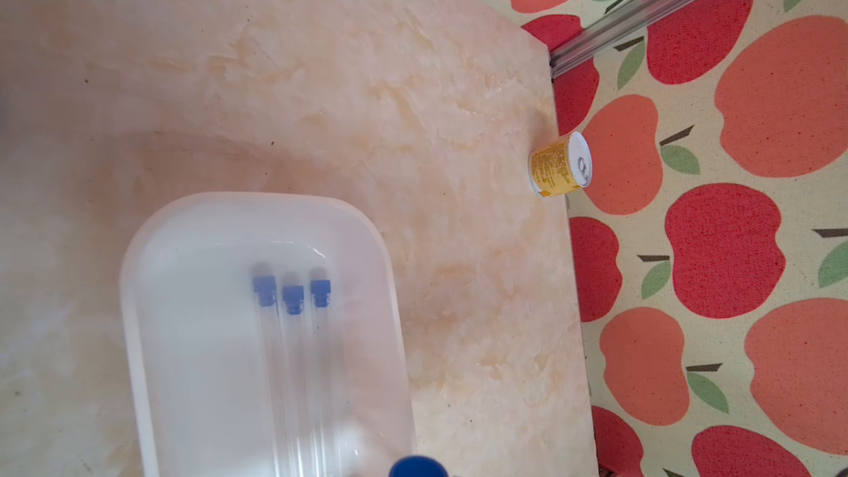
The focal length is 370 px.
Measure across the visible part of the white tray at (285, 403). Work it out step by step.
Real size ≈ 16.4 cm
Opposite edges: (137, 424), (407, 387)
Apparent size = √((407 - 137)² + (424 - 387)²) = 273 px
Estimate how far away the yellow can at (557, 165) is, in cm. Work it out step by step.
Real size ≈ 9.2 cm
Opposite edges: (529, 175), (590, 155)
Apparent size = √((590 - 529)² + (175 - 155)²) = 64 px
Distance = focal length · real size / apparent size = 370 · 9.2 / 64 = 53.2 cm
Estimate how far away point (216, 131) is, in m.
0.265
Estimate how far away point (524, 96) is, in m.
0.566
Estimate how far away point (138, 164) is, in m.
0.233
